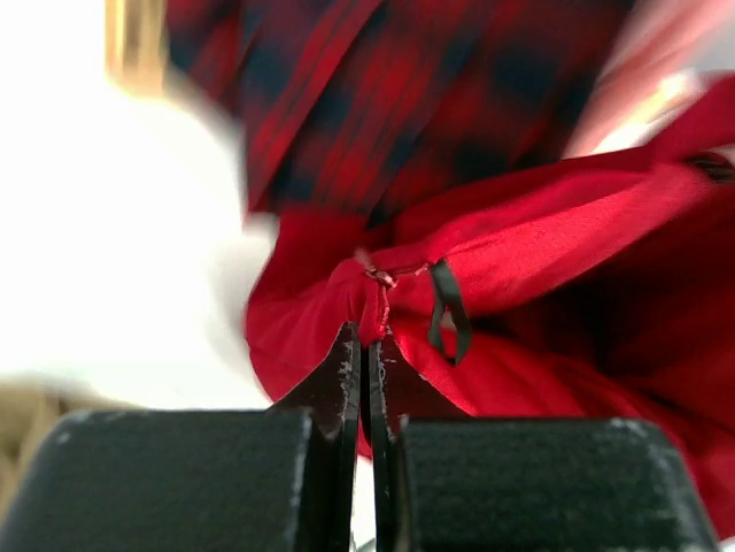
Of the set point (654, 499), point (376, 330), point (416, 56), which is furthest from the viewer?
point (416, 56)

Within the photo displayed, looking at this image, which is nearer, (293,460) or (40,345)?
(293,460)

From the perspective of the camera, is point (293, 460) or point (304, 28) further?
point (304, 28)

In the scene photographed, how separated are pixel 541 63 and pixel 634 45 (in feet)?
0.216

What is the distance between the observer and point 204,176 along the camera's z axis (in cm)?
42.7

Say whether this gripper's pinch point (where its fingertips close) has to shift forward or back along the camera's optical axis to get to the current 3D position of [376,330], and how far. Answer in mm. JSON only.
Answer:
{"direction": "back", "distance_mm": 24}

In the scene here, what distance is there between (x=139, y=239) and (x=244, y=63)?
7.36 inches

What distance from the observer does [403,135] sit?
34.1 centimetres

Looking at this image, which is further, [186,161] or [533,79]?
[186,161]

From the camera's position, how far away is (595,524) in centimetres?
2.6

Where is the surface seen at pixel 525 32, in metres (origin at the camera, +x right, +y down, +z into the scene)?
(0.096, -0.156, 0.275)

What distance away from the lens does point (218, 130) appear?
0.426 meters

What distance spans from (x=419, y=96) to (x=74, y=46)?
0.362 m

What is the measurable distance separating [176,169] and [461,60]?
0.287 m

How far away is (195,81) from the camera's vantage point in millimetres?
375

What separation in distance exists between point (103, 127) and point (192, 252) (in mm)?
151

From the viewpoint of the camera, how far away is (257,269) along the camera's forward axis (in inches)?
16.57

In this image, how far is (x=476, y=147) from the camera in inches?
13.67

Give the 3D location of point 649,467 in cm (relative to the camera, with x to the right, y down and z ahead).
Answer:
(1.8, 1.3, 2.8)

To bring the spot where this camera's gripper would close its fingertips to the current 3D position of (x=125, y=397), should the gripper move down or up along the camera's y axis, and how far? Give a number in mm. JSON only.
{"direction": "down", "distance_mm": 88}

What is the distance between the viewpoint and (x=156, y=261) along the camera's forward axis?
1.318ft

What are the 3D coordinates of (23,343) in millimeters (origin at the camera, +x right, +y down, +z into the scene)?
(-301, 57, 365)

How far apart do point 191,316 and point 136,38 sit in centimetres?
26.3

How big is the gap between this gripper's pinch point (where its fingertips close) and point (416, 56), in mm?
221

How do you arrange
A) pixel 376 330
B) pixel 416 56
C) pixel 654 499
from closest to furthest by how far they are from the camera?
pixel 654 499
pixel 376 330
pixel 416 56

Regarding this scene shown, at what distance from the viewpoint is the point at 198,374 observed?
0.391m

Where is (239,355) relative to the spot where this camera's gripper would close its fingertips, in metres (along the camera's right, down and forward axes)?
(-0.123, 0.055, 0.253)
